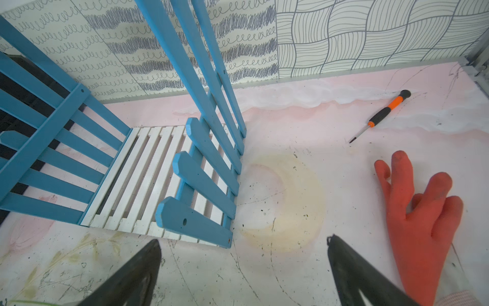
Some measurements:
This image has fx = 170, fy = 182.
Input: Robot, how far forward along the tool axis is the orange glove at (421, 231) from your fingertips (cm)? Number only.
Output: 7.4
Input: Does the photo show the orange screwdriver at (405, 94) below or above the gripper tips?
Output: above
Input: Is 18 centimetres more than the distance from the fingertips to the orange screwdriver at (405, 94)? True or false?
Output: false
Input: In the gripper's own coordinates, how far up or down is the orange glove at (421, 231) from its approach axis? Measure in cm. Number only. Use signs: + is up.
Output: -7.5
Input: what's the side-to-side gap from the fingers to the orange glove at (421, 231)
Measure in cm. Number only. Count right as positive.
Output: 20.2
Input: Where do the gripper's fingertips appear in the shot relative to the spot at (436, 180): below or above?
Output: below
